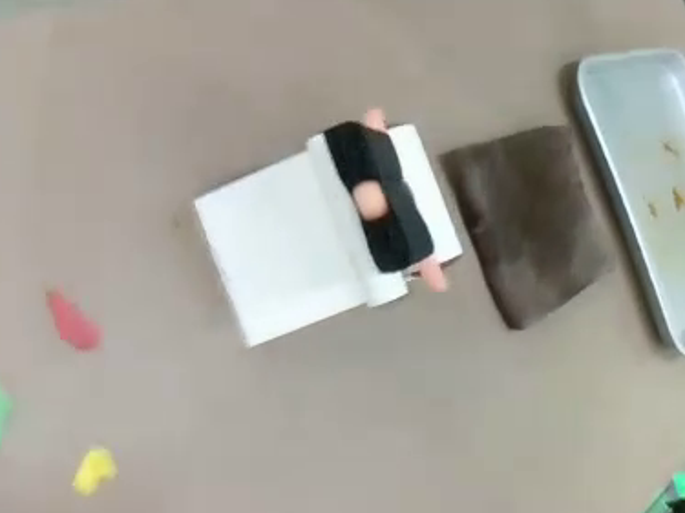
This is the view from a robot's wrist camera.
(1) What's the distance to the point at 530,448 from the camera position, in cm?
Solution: About 54.2 centimeters.
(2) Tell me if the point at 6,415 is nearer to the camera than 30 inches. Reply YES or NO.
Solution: YES.
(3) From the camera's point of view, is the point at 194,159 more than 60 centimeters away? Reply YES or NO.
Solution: NO.
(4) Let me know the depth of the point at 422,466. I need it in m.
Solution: About 0.481 meters.
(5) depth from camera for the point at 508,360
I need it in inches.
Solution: About 21.6 inches.
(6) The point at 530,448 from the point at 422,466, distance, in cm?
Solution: About 12.0 centimeters.
